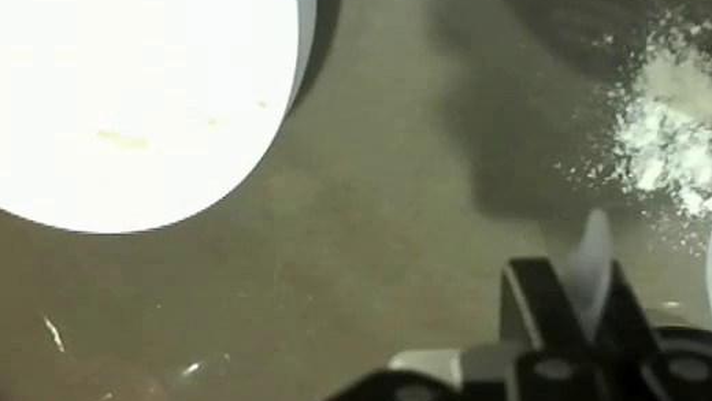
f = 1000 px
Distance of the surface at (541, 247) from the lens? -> Approximately 37.9 centimeters.
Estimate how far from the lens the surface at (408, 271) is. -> Approximately 39.9 centimeters.
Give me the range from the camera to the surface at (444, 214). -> Approximately 38.4 centimeters.
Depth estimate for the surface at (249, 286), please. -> Approximately 42.3 centimeters.
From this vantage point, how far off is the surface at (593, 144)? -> Approximately 35.5 centimeters.
